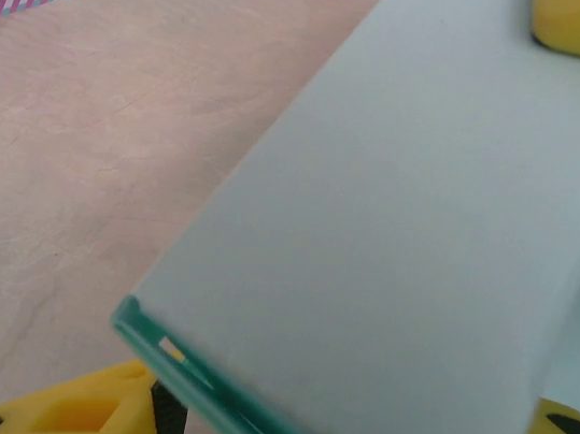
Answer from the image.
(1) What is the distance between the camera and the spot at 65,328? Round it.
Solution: approximately 0.16 m
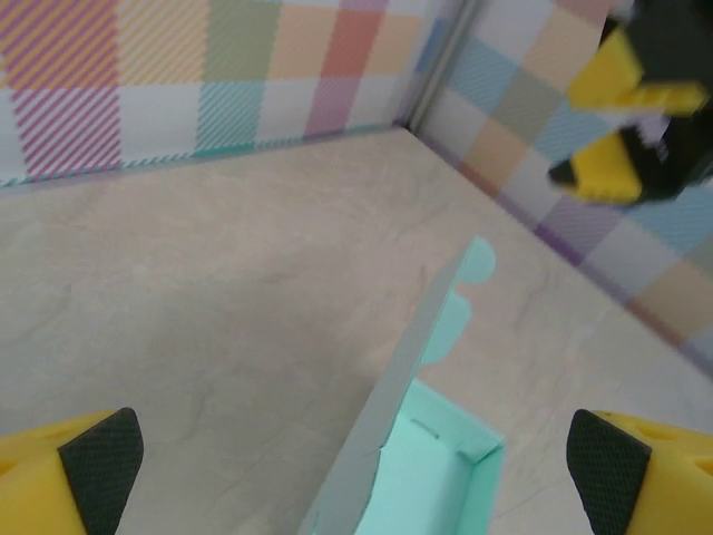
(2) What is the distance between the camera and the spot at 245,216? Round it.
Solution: approximately 0.47 m
